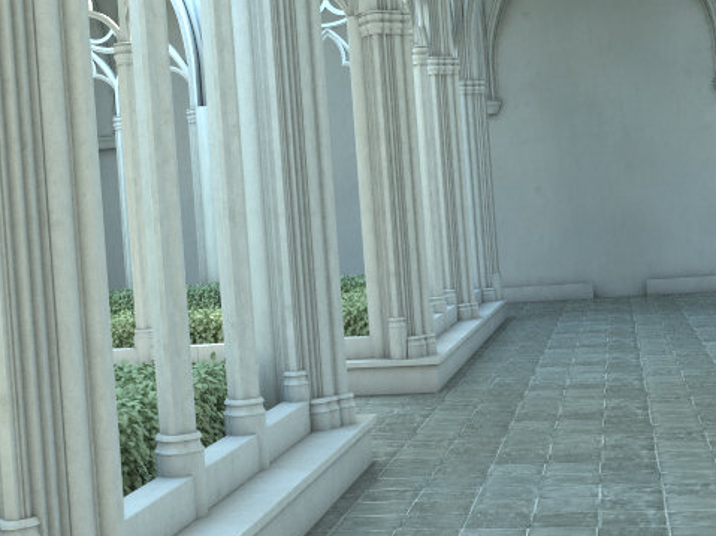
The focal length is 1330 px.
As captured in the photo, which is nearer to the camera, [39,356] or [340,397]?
[39,356]

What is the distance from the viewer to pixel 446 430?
11.5 m

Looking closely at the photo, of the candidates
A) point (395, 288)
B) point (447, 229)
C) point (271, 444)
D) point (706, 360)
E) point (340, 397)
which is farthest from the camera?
point (447, 229)

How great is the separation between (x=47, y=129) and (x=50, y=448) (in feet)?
4.12

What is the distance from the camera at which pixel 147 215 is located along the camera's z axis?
22.9 feet

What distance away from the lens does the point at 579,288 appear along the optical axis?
2641 centimetres

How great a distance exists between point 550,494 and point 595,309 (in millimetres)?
15074

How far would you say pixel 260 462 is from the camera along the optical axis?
27.0 feet

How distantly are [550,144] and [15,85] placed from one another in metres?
22.1

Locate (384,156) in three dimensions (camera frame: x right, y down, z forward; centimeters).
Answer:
(28, -119, 1405)

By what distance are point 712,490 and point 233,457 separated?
3077mm

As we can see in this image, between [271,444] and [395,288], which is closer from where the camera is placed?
[271,444]

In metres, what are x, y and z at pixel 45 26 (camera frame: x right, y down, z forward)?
(-1.24, -0.96, 5.16)

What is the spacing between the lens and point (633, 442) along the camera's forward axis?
10.4 meters

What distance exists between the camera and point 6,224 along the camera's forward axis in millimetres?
5052

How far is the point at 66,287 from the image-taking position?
520cm

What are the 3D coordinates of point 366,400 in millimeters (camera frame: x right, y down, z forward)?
(87, 1363, 13705)

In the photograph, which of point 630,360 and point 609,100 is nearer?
point 630,360

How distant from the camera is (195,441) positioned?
6982 mm

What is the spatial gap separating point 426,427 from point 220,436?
3.23m

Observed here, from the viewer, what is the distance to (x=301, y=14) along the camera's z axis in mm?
9657

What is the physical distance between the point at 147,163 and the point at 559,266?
2032 cm

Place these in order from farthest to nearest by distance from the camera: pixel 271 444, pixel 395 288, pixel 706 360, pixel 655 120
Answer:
pixel 655 120, pixel 706 360, pixel 395 288, pixel 271 444
